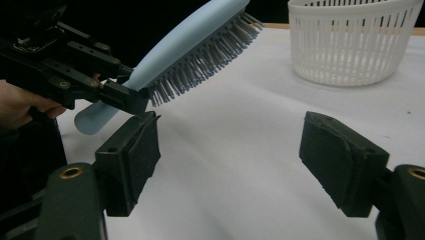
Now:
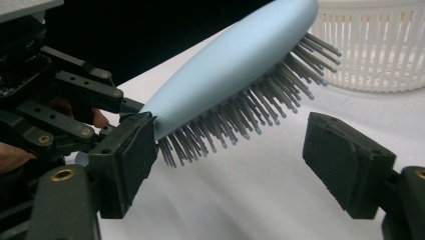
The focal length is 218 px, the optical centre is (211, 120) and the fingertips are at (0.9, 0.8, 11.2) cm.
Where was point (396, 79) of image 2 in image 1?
[355, 76]
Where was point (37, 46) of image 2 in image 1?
[57, 19]
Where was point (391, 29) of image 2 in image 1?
[354, 38]
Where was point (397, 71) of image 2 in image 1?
[357, 70]
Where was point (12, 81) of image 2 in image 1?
[37, 42]
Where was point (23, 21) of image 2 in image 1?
out of view
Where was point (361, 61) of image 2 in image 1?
[327, 62]
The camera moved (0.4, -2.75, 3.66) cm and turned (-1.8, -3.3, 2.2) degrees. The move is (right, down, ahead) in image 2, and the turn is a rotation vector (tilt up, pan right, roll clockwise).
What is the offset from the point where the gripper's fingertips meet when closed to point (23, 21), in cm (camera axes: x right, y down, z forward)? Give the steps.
Match in image 1: out of view, so can't triangulate
Depth ~ 12.3 cm
Right of the camera = (x - centre x) * depth / focal length = (23 - 211) * 12.3 / 218 = -10.6 cm
Down from the camera = (y - centre y) * depth / focal length = (21 - 120) * 12.3 / 218 = -5.6 cm
From the fingertips = (right, down, depth) - fingertips = (-10.6, -5.6, 12.3) - (0.9, 0.8, 11.2) = (-11.5, -6.4, 1.1) cm
Between the fingers? no
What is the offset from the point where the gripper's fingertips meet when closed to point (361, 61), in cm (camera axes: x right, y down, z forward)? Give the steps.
Match in image 1: (327, 62)
Lens distortion: small
Corrected for the turn = (327, 62) rotated by (1.8, 3.3, -2.2) degrees = (342, 48)
Disparity in x = 342 - 361 = -19 px
Pixels from centre = 342 - 211 = 131 px
Depth = (focal length * move right - pixels from centre * move ahead) / disparity = (218 * 0.4 - 131 * 3.66) / (-19) = (87.2 - 479.46) / (-19) = -392.26 / (-19) = 20.6 cm
Right of the camera ~ 14.3 cm
Down from the camera ~ -5.7 cm
From the fingertips = (right, down, depth) - fingertips = (14.3, -5.7, 20.6) - (0.9, 0.8, 11.2) = (13.4, -6.5, 9.4) cm
Between the fingers? no
